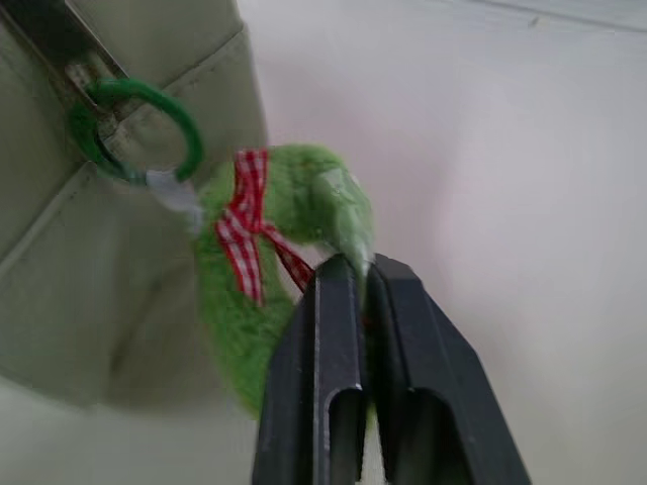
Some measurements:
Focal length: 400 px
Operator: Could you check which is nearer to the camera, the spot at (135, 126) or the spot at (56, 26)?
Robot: The spot at (56, 26) is closest.
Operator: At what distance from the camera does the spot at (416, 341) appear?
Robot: 6.4 cm from the camera.
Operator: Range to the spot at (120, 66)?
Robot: I'd estimate 8.8 cm.
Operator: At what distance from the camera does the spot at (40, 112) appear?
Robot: It's about 8.3 cm away.
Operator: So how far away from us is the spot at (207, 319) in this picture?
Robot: 9.3 cm.
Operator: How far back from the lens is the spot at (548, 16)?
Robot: Depth: 22.8 cm.
